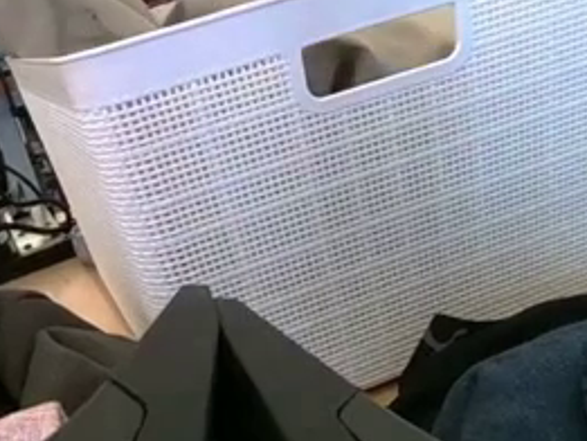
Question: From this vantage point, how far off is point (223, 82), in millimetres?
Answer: 337 mm.

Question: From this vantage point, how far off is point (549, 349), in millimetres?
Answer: 265 mm.

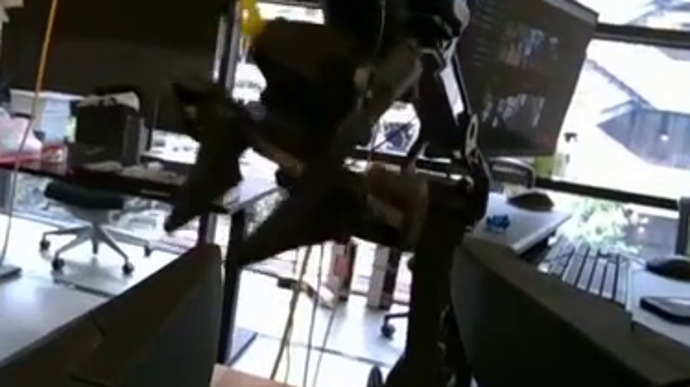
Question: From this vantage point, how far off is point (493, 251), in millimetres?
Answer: 101 mm.

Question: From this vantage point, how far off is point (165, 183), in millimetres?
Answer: 2122 mm.

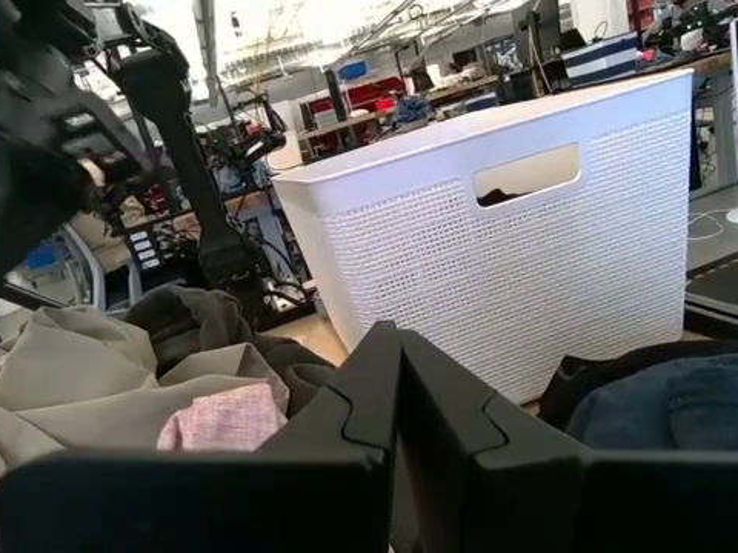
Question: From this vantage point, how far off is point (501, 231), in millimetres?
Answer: 368 mm.

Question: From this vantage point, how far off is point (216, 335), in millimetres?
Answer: 380 mm.

